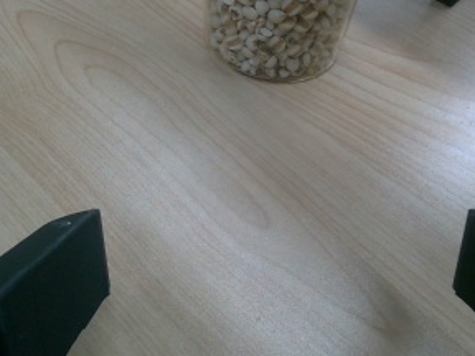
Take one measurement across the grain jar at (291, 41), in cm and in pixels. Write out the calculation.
True size ≈ 5.8 cm
Opposite edges: (208, 41), (340, 41)
Apparent size = 340 - 208 = 132 px
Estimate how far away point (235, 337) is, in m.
0.10
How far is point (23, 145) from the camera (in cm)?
13.1
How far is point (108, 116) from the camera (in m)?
0.14
